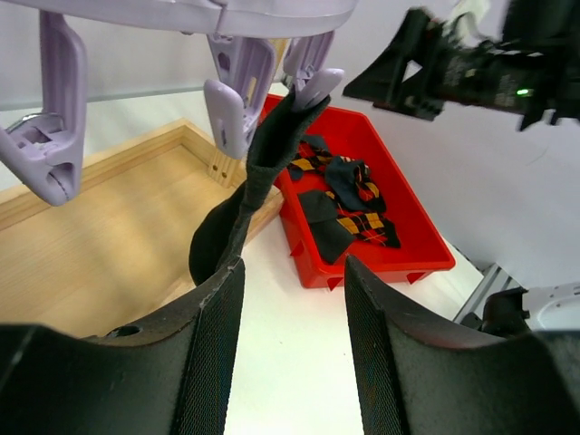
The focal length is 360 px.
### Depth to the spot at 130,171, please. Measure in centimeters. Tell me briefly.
56.3 cm or so.

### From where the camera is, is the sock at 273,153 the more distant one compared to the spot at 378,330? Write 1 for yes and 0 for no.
1

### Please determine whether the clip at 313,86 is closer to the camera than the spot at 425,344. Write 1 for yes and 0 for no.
0

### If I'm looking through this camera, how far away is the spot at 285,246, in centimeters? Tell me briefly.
59.7 cm, roughly.

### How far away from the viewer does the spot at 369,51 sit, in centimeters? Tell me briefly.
84.5 cm, roughly.

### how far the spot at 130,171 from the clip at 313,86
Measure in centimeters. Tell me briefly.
Just about 46.8 cm.

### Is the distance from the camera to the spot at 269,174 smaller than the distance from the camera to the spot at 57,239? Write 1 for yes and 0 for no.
1

